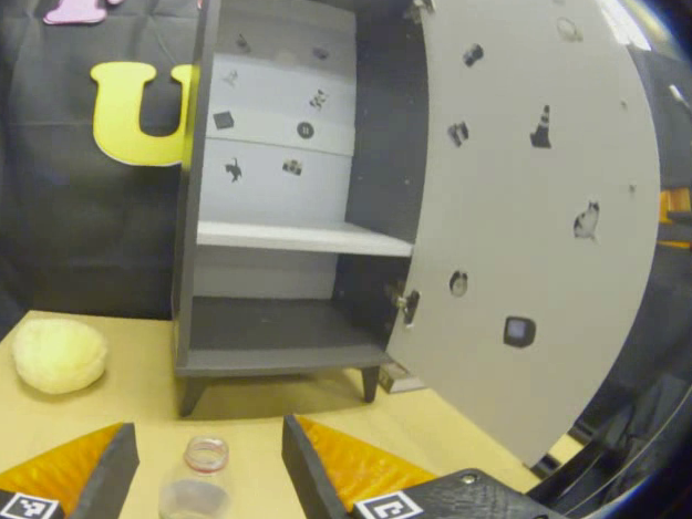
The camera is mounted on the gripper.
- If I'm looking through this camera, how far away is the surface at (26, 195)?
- 58.0 centimeters
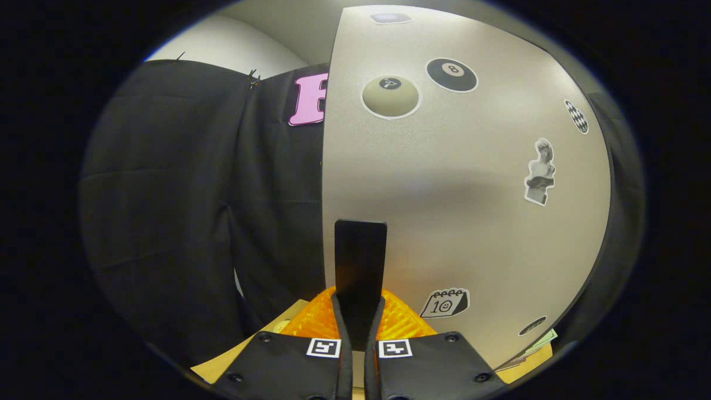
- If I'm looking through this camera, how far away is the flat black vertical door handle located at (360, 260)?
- 9.8 centimeters
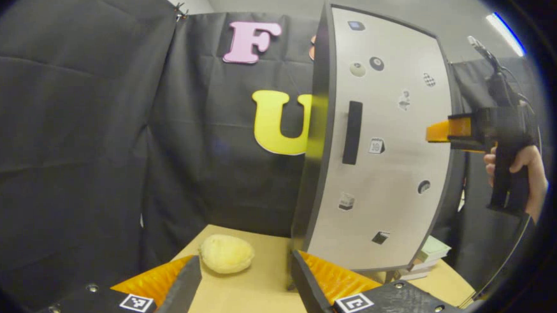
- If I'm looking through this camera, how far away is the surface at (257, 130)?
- 102.4 centimeters
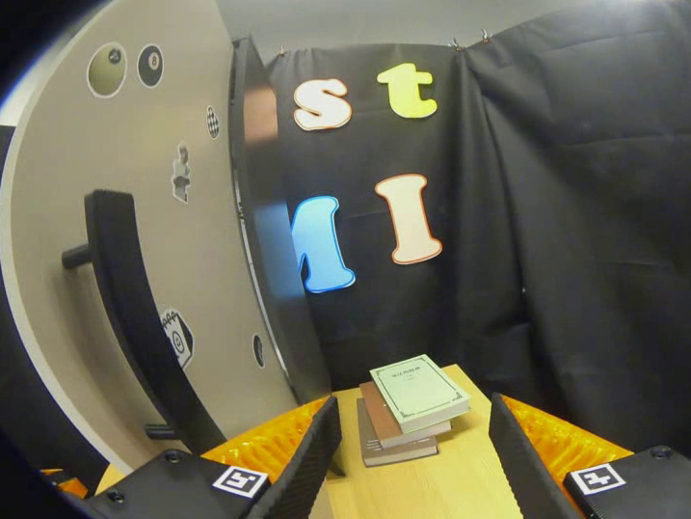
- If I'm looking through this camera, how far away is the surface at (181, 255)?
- 21.0 centimeters
